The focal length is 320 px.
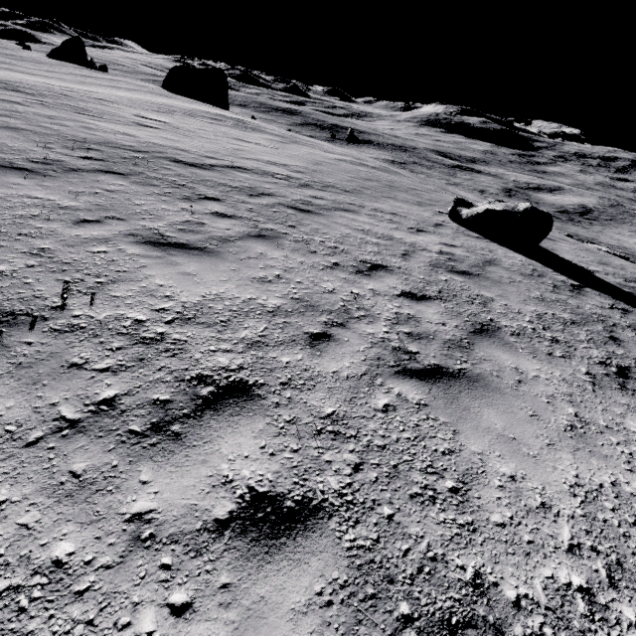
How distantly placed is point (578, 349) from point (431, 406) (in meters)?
3.65

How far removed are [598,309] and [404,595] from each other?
7.95m

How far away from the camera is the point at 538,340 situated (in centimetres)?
504

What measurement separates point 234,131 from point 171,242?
18.2m

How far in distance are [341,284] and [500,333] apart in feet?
8.45

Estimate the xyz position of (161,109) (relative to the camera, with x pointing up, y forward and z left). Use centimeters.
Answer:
(1348, 2059, 1014)

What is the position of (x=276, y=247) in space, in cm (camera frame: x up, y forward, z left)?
(125, 568, 74)

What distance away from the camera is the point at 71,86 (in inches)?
909

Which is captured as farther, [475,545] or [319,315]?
[319,315]

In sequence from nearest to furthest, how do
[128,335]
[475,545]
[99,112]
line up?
[475,545], [128,335], [99,112]

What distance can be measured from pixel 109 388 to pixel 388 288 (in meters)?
4.11

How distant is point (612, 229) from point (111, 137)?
94.6 metres

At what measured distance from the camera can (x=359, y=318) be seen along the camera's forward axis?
429 centimetres

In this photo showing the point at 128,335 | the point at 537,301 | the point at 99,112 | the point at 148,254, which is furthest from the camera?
the point at 99,112

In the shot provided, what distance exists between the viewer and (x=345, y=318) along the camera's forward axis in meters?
4.20

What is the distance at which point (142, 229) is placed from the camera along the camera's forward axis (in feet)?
16.8

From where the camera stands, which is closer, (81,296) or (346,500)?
(346,500)

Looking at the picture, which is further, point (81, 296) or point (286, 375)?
point (81, 296)

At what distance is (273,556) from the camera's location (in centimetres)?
182

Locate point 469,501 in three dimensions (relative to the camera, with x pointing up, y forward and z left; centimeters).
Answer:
(-139, 240, -115)

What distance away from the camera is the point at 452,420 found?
3.08m

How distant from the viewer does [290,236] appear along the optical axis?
6.37 metres

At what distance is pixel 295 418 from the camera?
105 inches
